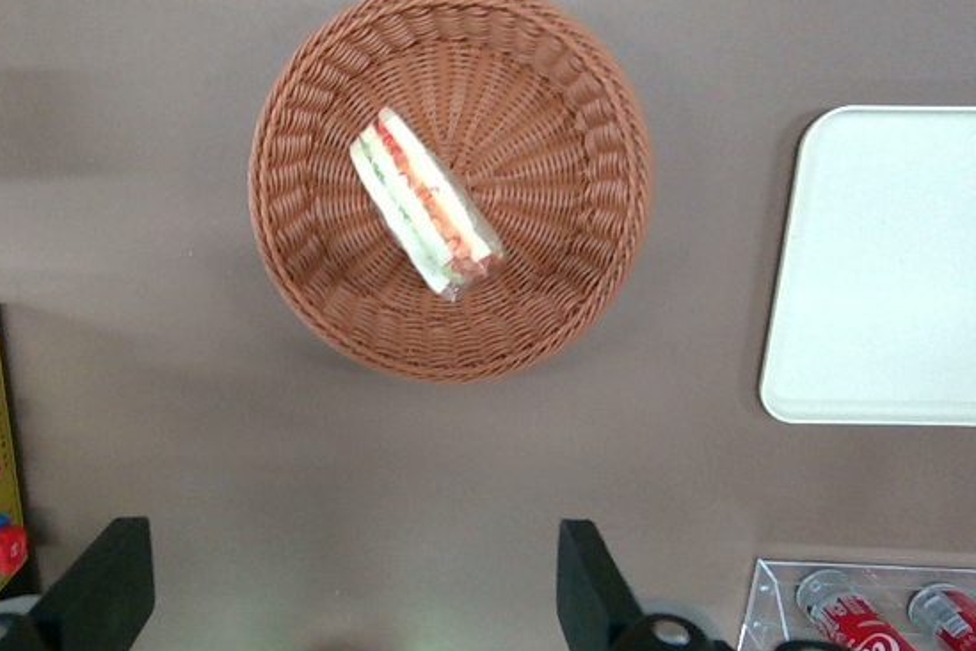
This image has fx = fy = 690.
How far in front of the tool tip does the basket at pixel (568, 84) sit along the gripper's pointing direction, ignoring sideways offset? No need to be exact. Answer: About 37 centimetres
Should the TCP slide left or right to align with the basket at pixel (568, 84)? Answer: Right
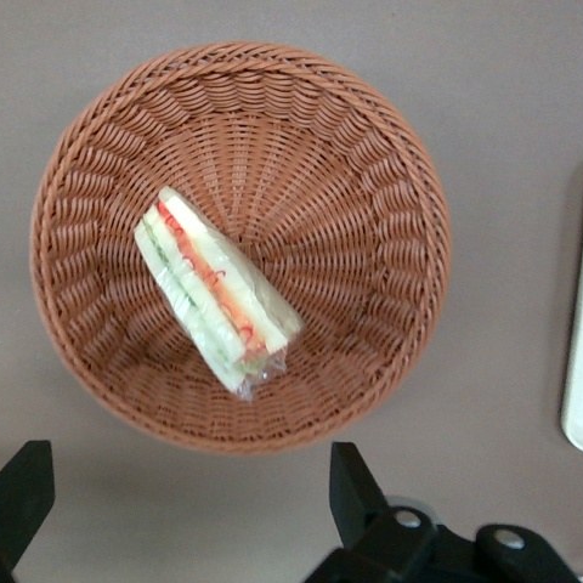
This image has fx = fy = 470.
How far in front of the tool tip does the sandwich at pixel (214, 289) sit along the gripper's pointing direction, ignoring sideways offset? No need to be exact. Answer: About 14 centimetres
